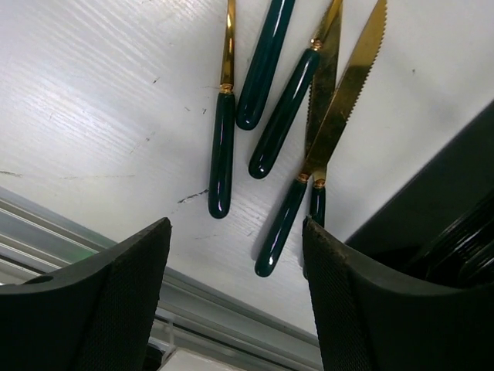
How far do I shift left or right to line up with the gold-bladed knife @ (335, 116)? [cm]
From here, 6.1 cm to the right.
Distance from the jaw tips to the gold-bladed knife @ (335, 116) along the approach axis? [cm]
Around 7.4 cm to go.
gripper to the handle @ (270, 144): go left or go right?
Should be right.
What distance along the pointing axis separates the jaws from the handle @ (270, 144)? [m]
That'd be 0.057 m.
